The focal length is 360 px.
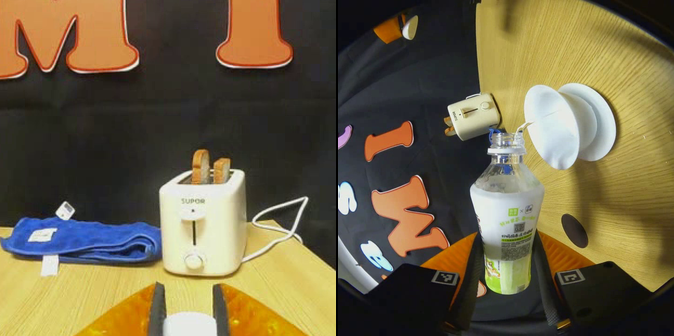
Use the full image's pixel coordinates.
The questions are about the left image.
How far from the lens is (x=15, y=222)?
783 millimetres

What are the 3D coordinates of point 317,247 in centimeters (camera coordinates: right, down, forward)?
(32.1, 20.5, 69.5)

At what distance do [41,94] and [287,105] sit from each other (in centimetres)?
50.8

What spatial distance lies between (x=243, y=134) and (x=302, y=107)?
13.4 cm

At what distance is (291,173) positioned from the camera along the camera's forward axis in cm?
68.4

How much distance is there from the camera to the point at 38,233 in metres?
0.685

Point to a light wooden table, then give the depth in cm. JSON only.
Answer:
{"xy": [51, 298], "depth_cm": 45.5}

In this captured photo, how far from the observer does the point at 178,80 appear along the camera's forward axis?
2.149 ft

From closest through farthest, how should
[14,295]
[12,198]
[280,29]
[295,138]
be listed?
[14,295] < [280,29] < [295,138] < [12,198]

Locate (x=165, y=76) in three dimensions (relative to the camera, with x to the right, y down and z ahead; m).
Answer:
(-0.006, -0.201, 0.655)

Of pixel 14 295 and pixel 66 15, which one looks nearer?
pixel 14 295

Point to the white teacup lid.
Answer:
(189, 332)

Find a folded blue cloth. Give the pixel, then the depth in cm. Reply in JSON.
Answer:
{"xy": [82, 238], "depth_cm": 63.3}

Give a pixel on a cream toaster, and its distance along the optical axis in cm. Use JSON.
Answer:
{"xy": [202, 222], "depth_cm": 49.0}

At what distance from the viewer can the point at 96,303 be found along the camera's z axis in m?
0.443

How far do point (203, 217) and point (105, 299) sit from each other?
0.634ft

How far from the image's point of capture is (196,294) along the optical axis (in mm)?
459

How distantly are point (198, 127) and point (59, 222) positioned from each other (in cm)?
38.4

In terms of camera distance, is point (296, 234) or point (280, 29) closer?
point (280, 29)

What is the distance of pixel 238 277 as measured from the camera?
49.3 centimetres

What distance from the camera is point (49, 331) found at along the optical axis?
0.368 m
